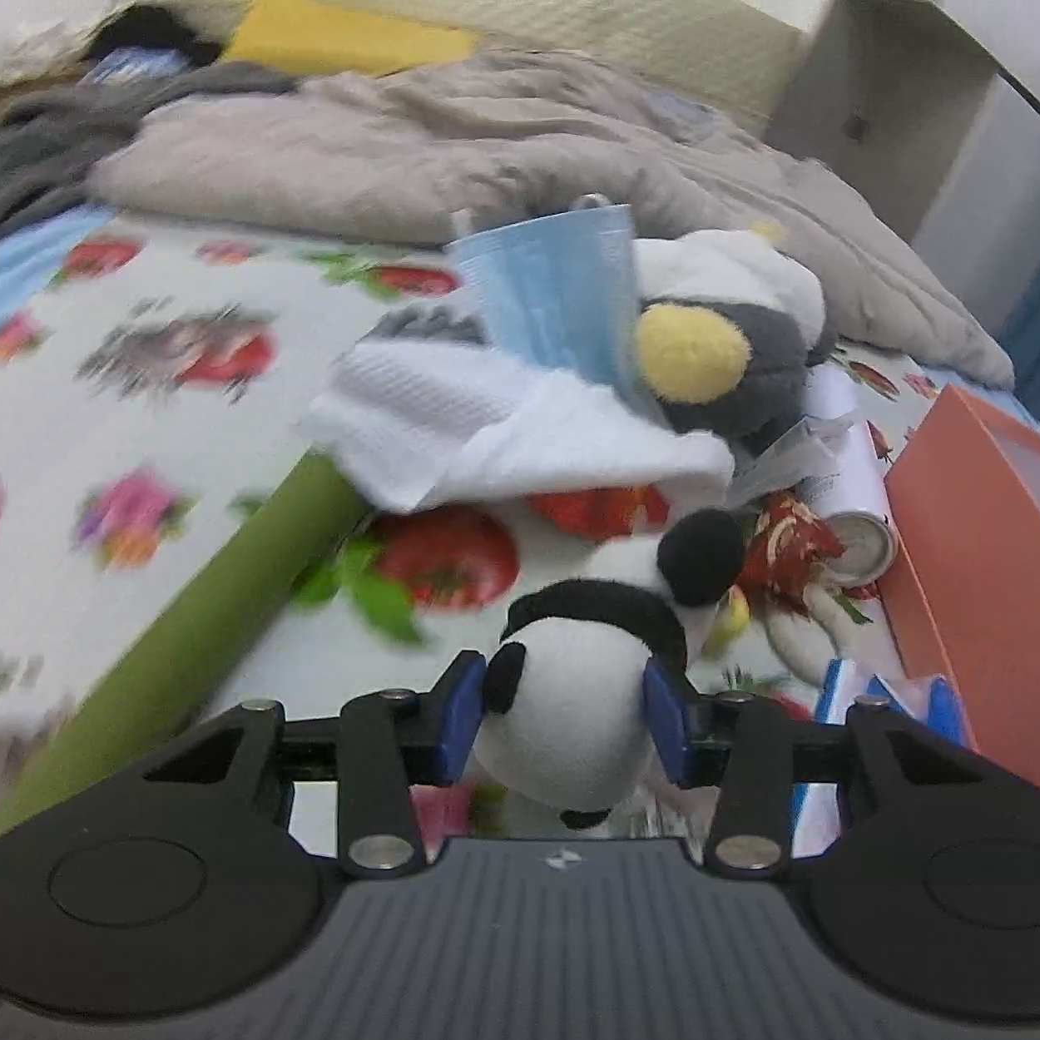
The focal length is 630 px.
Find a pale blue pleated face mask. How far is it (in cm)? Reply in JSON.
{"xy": [552, 287], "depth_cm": 30.1}
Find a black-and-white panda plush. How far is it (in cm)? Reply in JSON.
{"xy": [561, 734], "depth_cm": 13.9}
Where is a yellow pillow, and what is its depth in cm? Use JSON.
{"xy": [293, 35], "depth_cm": 103.9}
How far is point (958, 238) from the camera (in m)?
1.605
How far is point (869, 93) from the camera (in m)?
1.595
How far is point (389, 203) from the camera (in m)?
0.449
